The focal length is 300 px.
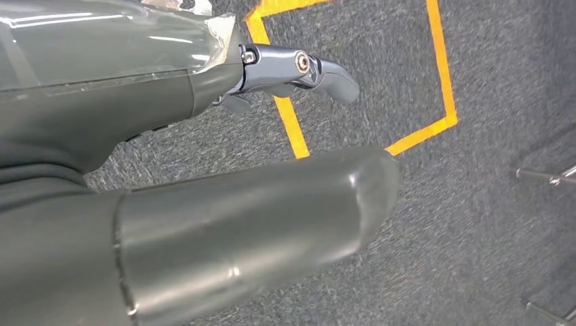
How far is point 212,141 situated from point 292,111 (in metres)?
0.21

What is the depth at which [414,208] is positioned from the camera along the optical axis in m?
0.99

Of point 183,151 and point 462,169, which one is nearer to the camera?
point 183,151

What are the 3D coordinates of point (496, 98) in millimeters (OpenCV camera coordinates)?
(693, -224, 969)

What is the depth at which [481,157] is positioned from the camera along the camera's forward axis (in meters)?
1.03

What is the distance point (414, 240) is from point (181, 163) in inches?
32.55

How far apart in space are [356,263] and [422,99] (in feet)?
1.84

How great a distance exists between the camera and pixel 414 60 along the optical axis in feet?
2.71

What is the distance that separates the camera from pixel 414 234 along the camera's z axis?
103.2 centimetres

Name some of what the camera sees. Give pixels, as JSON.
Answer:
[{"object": "yellow tape square", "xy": [447, 99]}]

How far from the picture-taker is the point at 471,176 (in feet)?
3.42

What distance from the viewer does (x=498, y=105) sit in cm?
98.4

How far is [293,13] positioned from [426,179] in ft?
2.19

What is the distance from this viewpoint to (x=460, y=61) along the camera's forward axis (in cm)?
87.8

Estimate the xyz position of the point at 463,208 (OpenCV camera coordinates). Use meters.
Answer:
(0.649, 0.161, 1.080)

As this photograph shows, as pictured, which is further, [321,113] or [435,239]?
[435,239]

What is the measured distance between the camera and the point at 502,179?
1.10 metres
